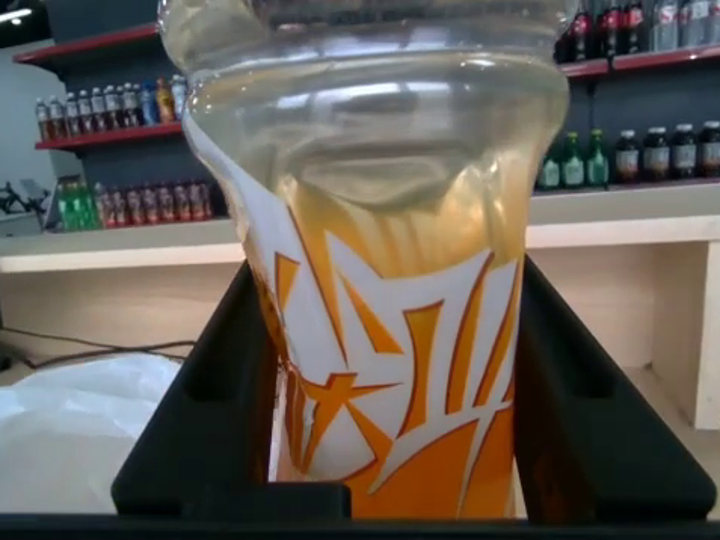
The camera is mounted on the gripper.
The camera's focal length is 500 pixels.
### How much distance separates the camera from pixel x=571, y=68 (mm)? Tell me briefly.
The camera sees pixel x=571, y=68 at a depth of 1590 mm.

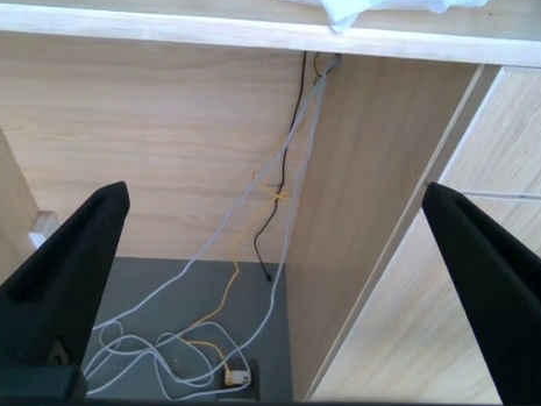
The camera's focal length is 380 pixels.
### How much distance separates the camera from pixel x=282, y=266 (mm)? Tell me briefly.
The camera sees pixel x=282, y=266 at a depth of 1248 mm.

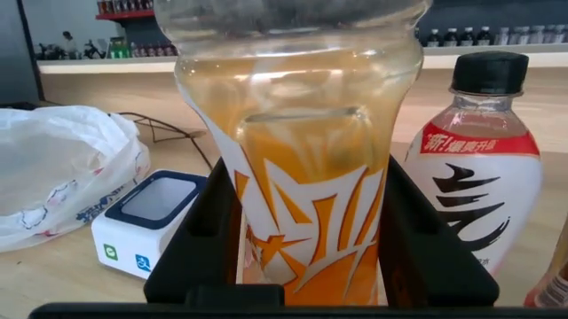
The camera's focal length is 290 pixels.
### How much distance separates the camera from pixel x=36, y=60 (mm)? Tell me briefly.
The camera sees pixel x=36, y=60 at a depth of 687 mm.

